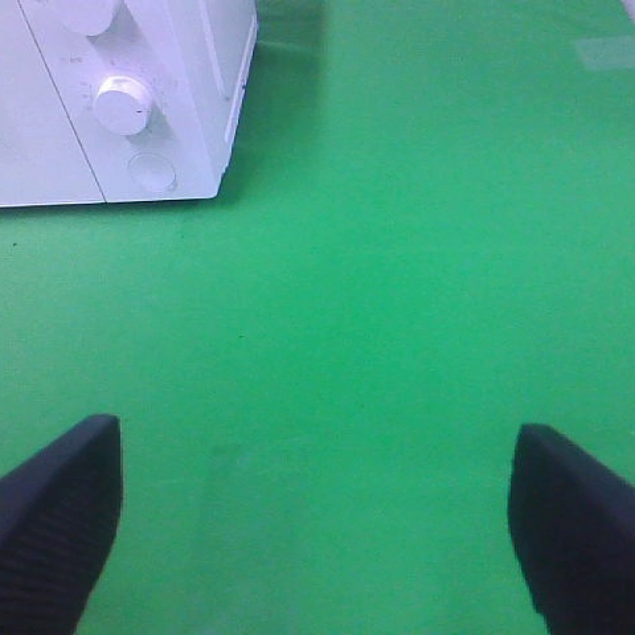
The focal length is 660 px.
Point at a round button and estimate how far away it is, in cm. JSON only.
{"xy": [123, 105], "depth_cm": 44.1}
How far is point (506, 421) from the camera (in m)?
0.399
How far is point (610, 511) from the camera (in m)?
0.090
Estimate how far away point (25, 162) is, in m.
0.498
